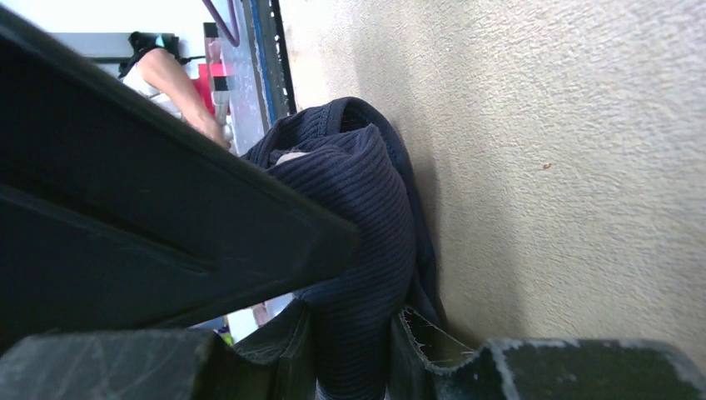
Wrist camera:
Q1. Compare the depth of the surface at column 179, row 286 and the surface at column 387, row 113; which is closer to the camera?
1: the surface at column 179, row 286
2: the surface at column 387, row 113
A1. 1

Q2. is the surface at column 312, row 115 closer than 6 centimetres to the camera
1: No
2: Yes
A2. 1

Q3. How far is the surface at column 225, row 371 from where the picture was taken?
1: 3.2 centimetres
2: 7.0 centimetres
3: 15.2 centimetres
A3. 1

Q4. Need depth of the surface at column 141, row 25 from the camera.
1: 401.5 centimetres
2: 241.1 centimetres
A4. 2

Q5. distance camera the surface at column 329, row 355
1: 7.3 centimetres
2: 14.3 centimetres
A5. 1

